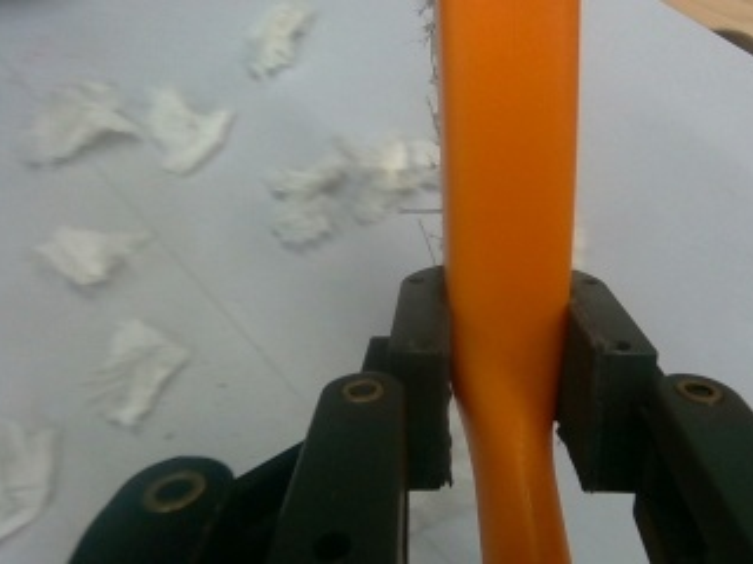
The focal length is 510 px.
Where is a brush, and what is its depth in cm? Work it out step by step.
Position in the image: (504, 177)
Edges: (445, 282), (570, 282)
Size in the image = 570 − 445 = 125 px
Real size ≈ 2.1 cm
Depth = focal length × real size / size in the image = 510 × 2.1 / 125 = 8.6 cm
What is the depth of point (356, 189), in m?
0.246
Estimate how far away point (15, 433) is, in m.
0.204
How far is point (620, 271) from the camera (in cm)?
23.2
